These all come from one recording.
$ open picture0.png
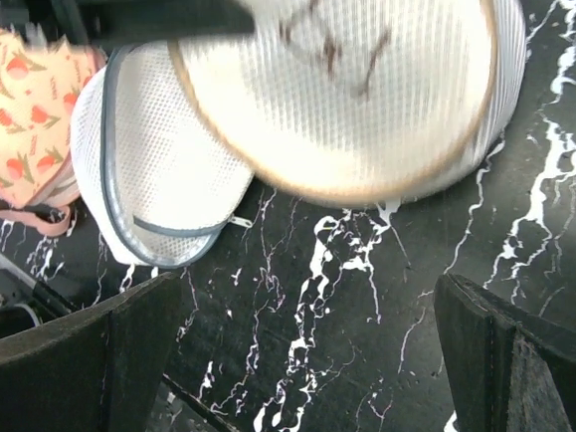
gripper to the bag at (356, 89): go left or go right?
right
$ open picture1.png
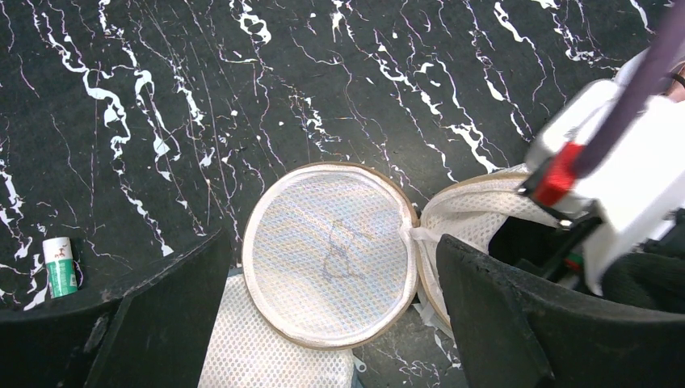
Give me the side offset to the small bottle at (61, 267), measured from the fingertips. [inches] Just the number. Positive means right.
-9.6
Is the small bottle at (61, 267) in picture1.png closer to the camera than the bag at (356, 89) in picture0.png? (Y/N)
N
